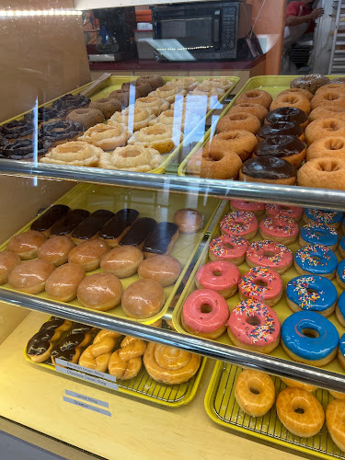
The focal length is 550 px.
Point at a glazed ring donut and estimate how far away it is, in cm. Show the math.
Pixel: (234, 143)
Endpoints: (207, 143), (257, 143)
Apparent size = 257 - 207 = 50 px
True size: about 8.4 cm
Distance from the camera = focal length * true size / apparent size = 550 * 8.4 / 50 = 92.4 cm
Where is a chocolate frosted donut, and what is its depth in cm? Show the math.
Pixel: (268, 170)
Endpoints: (242, 168), (295, 173)
Apparent size = sqrt((295 - 242)^2 + (173 - 168)^2) = 53 px
True size: about 7.9 cm
Distance from the camera = focal length * true size / apparent size = 550 * 7.9 / 53 = 82.0 cm
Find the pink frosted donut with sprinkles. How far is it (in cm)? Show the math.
Pixel: (254, 327)
Endpoints: (234, 308), (276, 346)
Apparent size = sqrt((276 - 234)^2 + (346 - 308)^2) = 57 px
True size: about 8.5 cm
Distance from the camera = focal length * true size / apparent size = 550 * 8.5 / 57 = 82.0 cm
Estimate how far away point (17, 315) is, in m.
1.131
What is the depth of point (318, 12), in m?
0.844
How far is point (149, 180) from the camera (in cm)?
72.9
